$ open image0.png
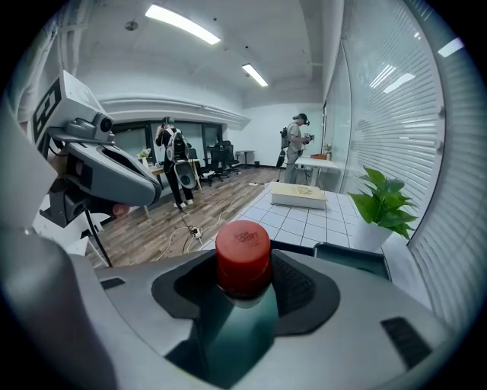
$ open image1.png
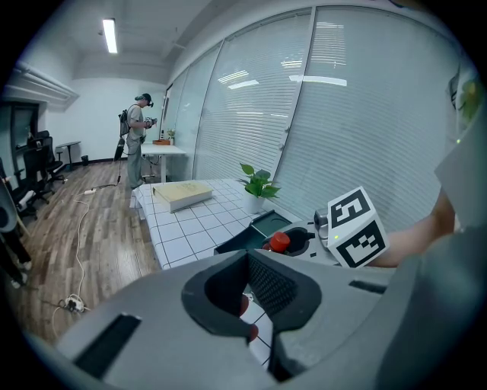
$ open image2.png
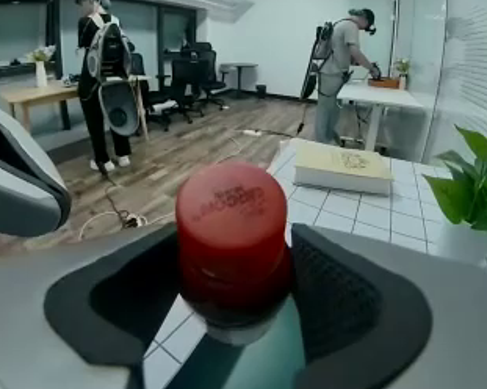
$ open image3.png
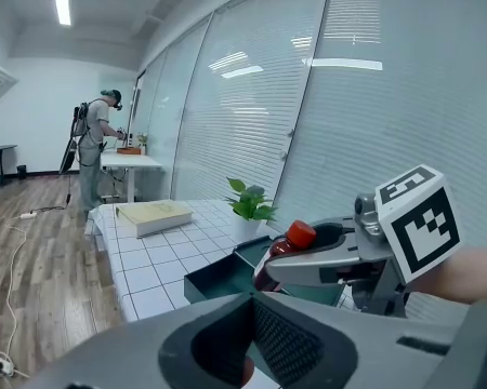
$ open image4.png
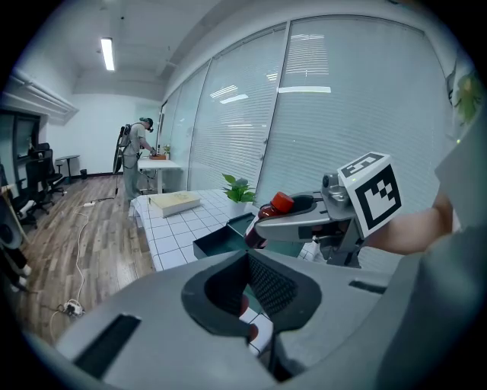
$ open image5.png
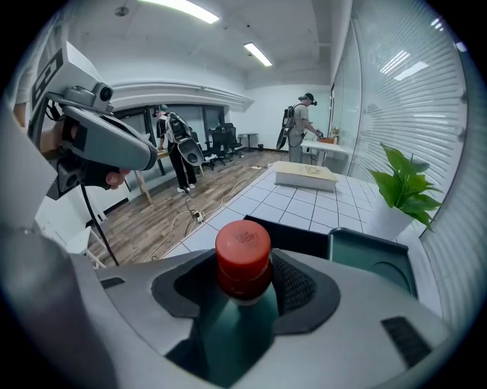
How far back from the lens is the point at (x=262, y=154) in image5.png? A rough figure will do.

4.1 m.

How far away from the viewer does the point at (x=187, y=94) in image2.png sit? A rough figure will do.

3.0 m.

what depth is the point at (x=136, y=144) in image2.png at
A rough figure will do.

2.5 m.

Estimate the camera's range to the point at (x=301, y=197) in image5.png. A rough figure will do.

0.3 m.

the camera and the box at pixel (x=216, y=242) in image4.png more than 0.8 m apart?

No.

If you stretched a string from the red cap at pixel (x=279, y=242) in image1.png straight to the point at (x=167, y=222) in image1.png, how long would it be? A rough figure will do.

0.3 m.

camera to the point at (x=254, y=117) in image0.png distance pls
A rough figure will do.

4.2 m.

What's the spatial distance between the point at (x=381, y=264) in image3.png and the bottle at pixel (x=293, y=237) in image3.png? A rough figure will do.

0.1 m.

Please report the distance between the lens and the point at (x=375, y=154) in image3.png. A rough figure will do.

0.5 m.

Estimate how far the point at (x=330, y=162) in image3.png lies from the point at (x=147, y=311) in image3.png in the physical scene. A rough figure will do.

0.7 m.

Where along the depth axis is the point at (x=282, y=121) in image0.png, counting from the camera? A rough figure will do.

3.7 m.

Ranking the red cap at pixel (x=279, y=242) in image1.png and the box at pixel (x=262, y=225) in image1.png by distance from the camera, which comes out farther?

The box.

